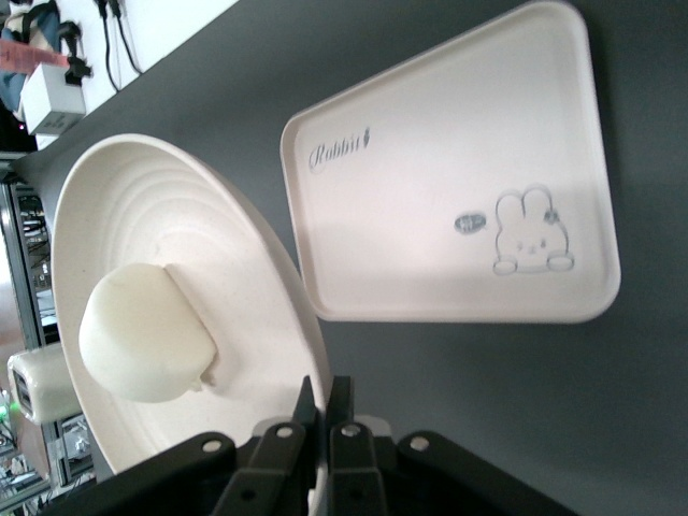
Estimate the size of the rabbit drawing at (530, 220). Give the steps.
Real size ≈ 6.3 cm
Edges: (528, 188), (534, 273)
Size in the image = √((534 - 528)² + (273 - 188)²) = 85 px
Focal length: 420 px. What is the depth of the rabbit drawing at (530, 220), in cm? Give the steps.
Distance from the camera = focal length × real size / size in the image = 420 × 6.3 / 85 = 31.1 cm
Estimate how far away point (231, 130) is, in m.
0.521
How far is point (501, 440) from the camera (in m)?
0.353
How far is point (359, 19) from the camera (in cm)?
37.8
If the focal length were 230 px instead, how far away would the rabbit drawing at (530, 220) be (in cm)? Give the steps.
Distance from the camera = focal length × real size / size in the image = 230 × 6.3 / 85 = 17.0 cm
